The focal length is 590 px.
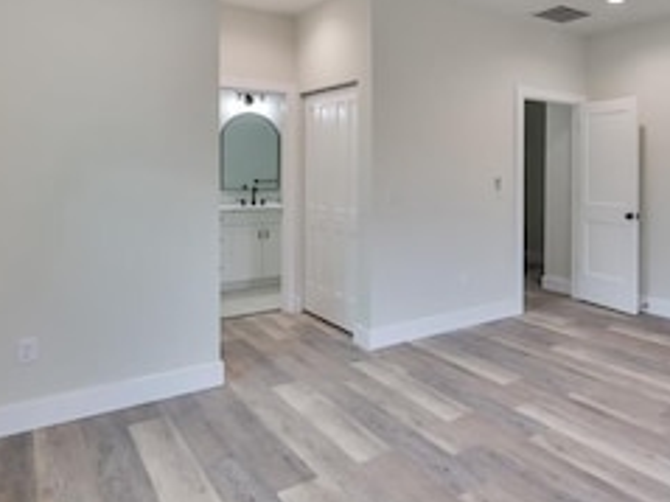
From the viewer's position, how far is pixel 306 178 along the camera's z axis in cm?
566

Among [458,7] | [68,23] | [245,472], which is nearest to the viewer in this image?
[245,472]

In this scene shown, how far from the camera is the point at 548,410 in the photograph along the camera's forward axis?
3.21 m

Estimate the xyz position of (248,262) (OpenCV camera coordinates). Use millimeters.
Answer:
(-694, 59, 6958)

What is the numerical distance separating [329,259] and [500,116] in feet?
6.27

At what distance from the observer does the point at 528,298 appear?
5771 mm

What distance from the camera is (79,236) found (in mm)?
3876

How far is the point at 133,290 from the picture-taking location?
4.02m

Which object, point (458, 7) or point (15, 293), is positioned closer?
point (15, 293)

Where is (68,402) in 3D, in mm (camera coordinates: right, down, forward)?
(-1221, 744, 3951)

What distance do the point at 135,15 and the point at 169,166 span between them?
2.86 feet

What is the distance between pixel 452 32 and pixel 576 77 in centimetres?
155

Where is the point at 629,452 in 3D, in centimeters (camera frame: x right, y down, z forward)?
(142, 98, 264)

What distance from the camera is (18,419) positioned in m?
3.87

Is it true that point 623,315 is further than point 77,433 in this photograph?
Yes

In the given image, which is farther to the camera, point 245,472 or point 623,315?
point 623,315

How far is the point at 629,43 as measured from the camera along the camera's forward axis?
187 inches

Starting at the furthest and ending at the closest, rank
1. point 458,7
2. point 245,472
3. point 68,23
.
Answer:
point 458,7 > point 68,23 > point 245,472

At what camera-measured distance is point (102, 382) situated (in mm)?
4023

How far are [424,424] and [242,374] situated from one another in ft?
4.92

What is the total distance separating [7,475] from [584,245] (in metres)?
4.37

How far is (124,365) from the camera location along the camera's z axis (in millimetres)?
4065

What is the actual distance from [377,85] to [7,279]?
2.34 meters
